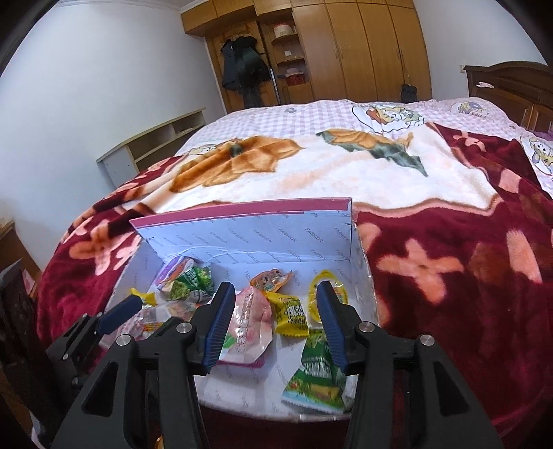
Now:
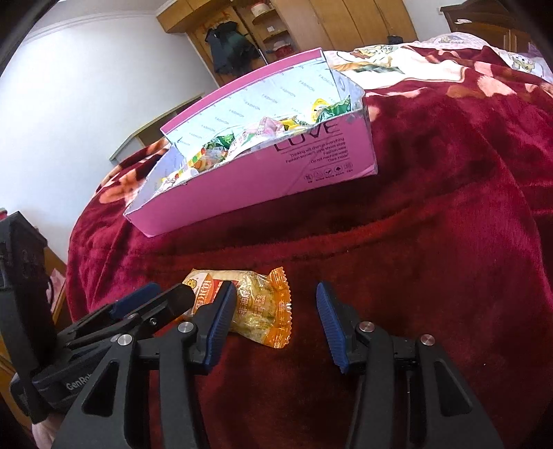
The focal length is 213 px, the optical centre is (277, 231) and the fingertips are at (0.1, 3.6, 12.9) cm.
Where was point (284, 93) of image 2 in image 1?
[283, 235]
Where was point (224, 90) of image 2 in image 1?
[206, 212]
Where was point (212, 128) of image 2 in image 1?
[189, 241]
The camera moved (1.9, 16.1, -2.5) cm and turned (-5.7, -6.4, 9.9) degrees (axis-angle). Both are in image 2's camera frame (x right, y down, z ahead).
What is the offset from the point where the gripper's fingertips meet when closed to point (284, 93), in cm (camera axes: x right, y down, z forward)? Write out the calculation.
In image 1: (283, 235)
Lens distortion: too large to triangulate
Depth: about 23.5 cm
Right of the camera: about 1.0 cm
Down from the camera: about -18.1 cm
Offset = (right, down, depth) - fingertips = (1.0, -18.1, 23.5) - (0.1, 3.6, 12.9) = (0.9, -21.7, 10.6) cm
Between the fingers? no
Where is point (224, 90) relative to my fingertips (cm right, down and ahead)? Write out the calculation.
In image 1: (206, 212)
Lens distortion: too large to triangulate
Depth: about 23.6 cm
Right of the camera: about -7.1 cm
Down from the camera: about -19.1 cm
Offset = (right, down, depth) - fingertips = (-7.1, -19.1, 23.6) - (0.1, 3.6, 12.9) = (-7.2, -22.7, 10.7) cm
Between the fingers? no
